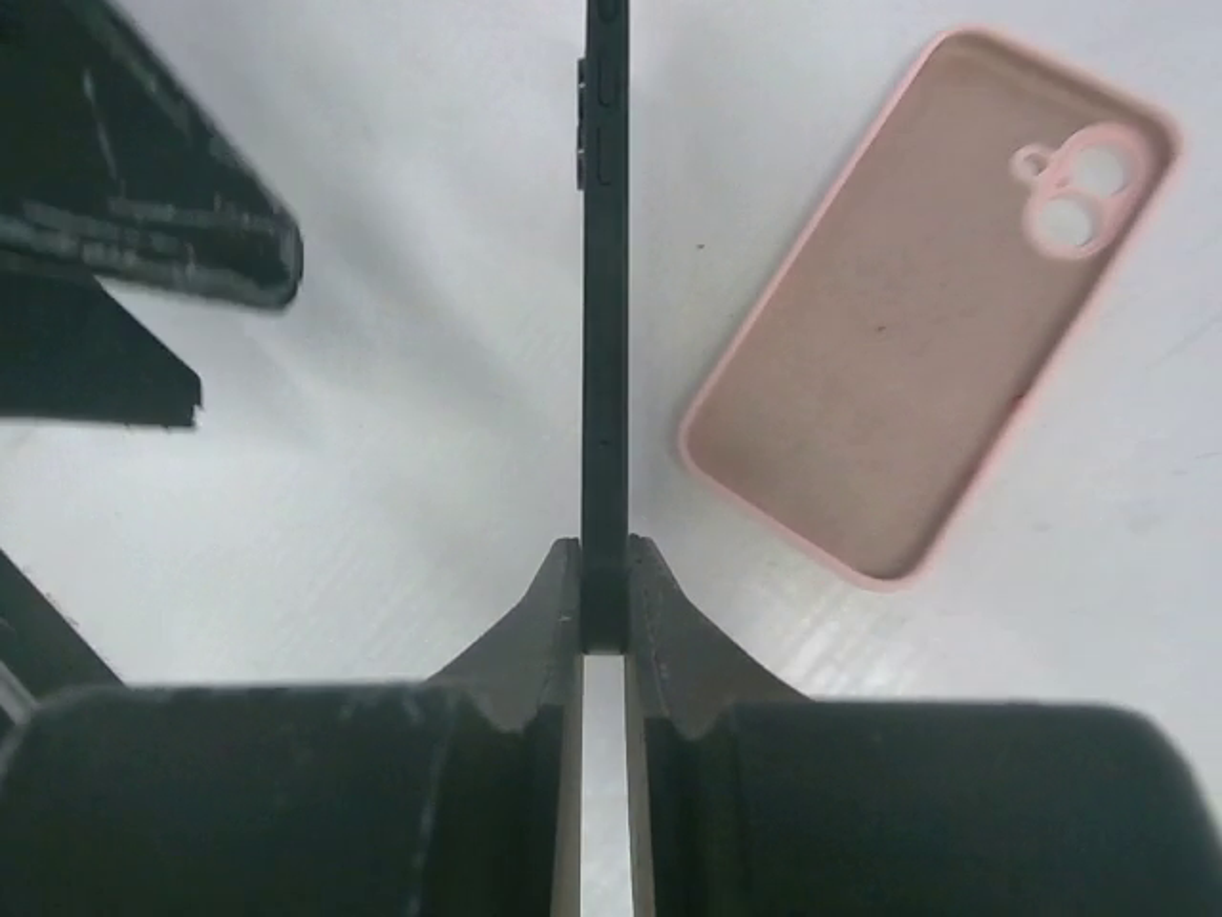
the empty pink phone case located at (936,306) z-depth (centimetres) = 20.7
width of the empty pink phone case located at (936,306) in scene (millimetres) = 76
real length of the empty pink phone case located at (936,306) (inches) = 6.1
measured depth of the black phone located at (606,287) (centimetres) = 12.5
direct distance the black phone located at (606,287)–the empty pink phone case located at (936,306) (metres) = 0.124
